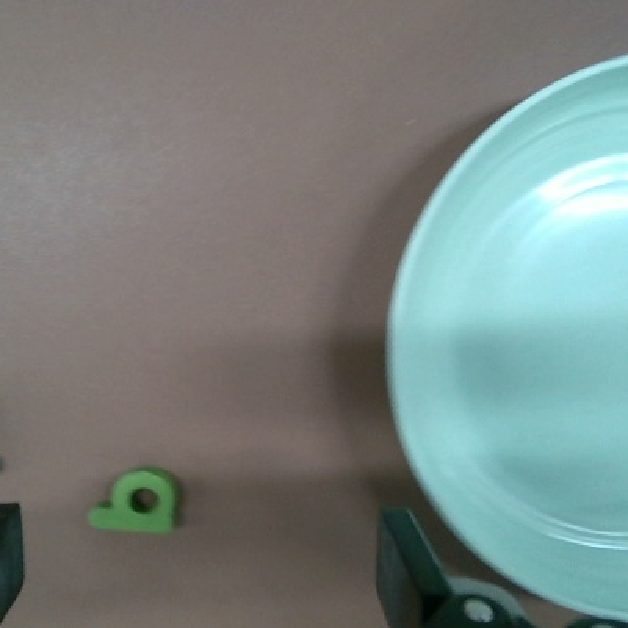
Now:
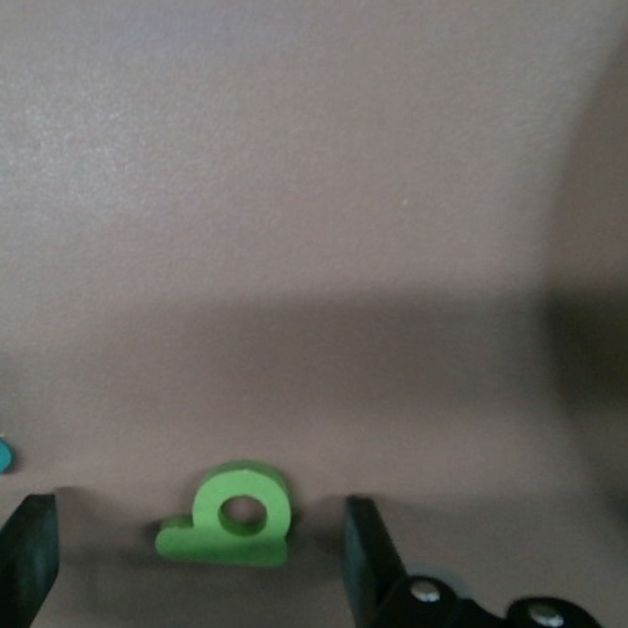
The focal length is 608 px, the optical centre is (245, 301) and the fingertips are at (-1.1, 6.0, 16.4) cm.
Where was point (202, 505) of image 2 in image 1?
[118, 494]
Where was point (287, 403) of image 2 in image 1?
[172, 426]
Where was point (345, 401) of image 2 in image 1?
[207, 424]
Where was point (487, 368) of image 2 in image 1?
[295, 392]
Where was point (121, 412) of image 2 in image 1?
[68, 433]
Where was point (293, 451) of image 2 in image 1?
[175, 454]
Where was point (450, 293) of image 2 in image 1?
[274, 344]
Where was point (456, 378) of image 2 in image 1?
[276, 401]
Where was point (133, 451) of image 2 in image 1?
[75, 459]
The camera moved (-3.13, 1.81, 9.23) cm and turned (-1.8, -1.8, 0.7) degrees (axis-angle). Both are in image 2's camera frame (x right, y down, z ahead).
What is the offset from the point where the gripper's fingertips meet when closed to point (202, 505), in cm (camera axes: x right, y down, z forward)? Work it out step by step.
In image 1: (118, 494)
Lens distortion: small
Without the rotation = (118, 494) rotated by (1.8, 1.8, -0.7) degrees = (141, 473)
Disparity in x = 141 - 202 = -61 px
Pixels from centre = 141 - 245 = -104 px
Depth = (focal length * move right - pixels from centre * move ahead) / disparity = (608 * (-3.13) - (-104) * 9.23) / (-61) = (-1903.04 - (-959.92)) / (-61) = -943.12 / (-61) = 15.5 cm
Right of the camera = (x - centre x) * depth / focal length = (202 - 245) * 15.5 / 608 = -1.1 cm
Down from the camera = (y - centre y) * depth / focal length = (505 - 301) * 15.5 / 608 = 5.2 cm
From the fingertips = (right, down, depth) - fingertips = (-1.1, 5.2, 15.5) - (-1.1, 6.0, 16.4) = (0.0, -0.8, -0.9) cm
If I closed now, would that point be between the fingertips? yes
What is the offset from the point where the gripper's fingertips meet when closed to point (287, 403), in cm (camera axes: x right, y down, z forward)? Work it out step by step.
In image 1: (172, 426)
Lens distortion: small
Without the rotation = (172, 426) rotated by (1.8, 1.8, -0.7) degrees = (193, 407)
Disparity in x = 193 - 287 = -94 px
Pixels from centre = 193 - 245 = -52 px
Depth = (focal length * move right - pixels from centre * move ahead) / disparity = (608 * (-3.13) - (-52) * 9.23) / (-94) = (-1903.04 - (-479.96)) / (-94) = -1423.08 / (-94) = 15.1 cm
Right of the camera = (x - centre x) * depth / focal length = (287 - 245) * 15.1 / 608 = 1.0 cm
Down from the camera = (y - centre y) * depth / focal length = (403 - 301) * 15.1 / 608 = 2.5 cm
From the fingertips = (right, down, depth) - fingertips = (1.0, 2.5, 15.1) - (-1.1, 6.0, 16.4) = (2.1, -3.5, -1.3) cm
If I closed now, would that point be between the fingertips? no
